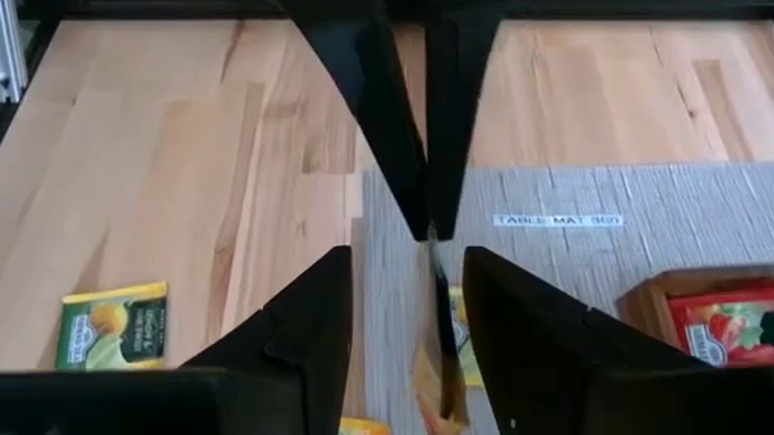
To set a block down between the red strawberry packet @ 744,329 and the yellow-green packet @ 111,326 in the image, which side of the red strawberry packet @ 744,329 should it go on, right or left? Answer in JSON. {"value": "left"}
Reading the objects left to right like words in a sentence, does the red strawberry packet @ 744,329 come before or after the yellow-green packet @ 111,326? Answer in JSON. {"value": "after"}
